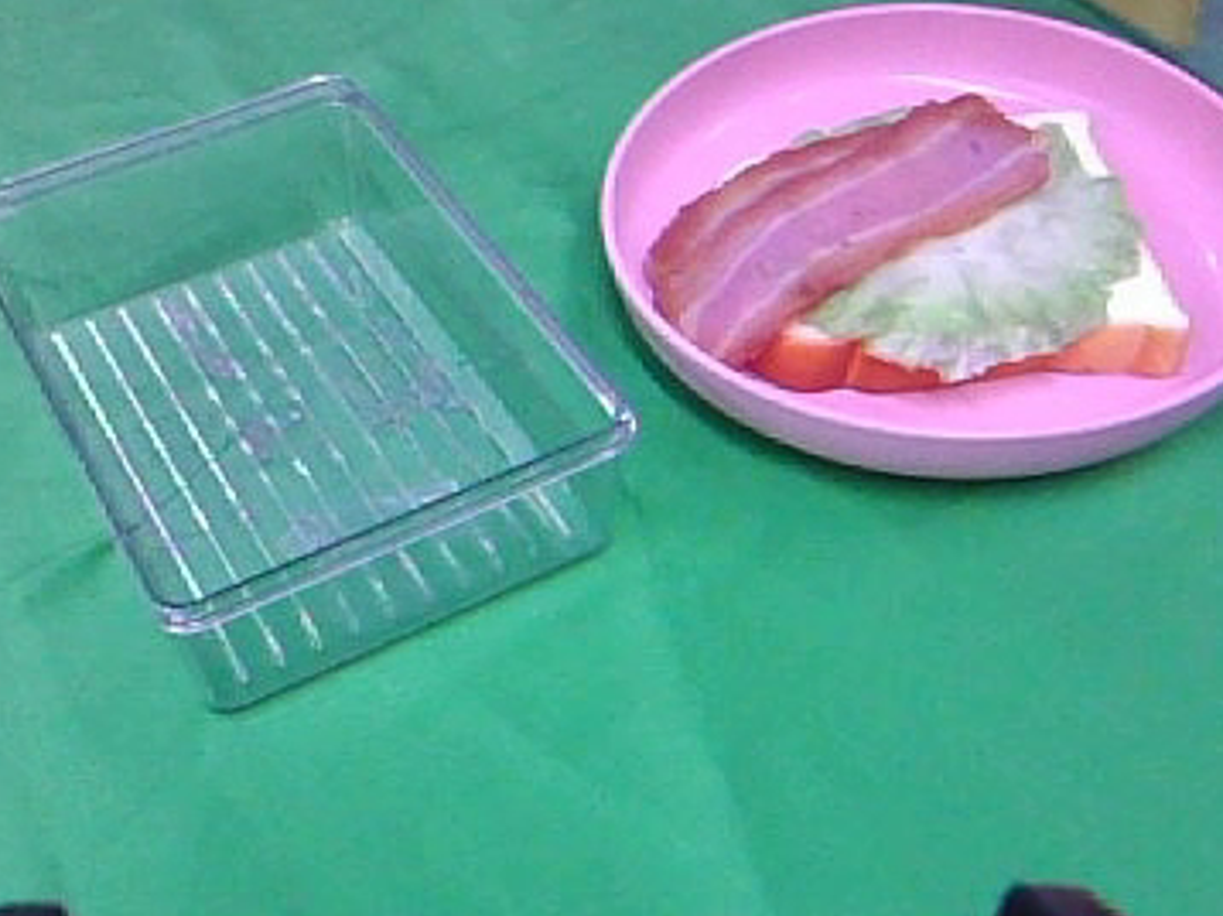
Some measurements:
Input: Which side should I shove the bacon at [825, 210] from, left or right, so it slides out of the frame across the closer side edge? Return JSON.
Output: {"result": "left"}
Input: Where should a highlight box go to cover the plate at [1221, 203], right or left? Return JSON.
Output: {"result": "right"}
